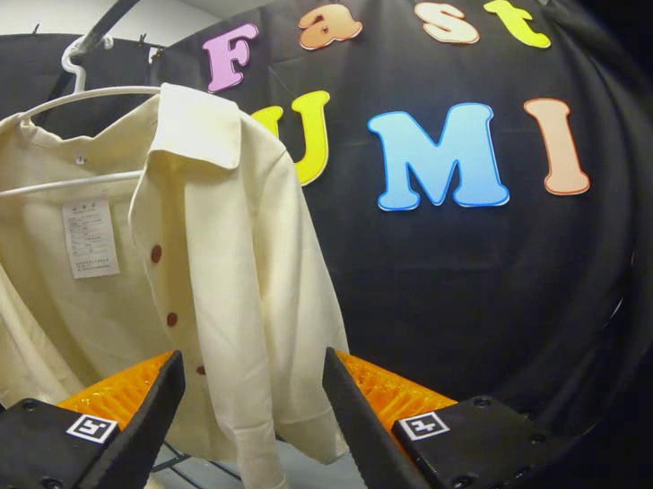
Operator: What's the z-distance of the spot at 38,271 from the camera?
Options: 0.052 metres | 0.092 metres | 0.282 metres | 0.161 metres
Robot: 0.161 metres
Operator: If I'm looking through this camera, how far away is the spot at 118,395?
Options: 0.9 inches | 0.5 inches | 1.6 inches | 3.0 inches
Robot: 3.0 inches
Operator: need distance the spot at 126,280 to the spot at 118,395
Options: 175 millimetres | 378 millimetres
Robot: 175 millimetres
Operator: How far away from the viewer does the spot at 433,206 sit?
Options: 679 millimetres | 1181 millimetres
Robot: 679 millimetres
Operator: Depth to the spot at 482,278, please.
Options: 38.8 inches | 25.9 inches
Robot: 25.9 inches
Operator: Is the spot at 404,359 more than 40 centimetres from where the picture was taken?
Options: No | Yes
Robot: Yes
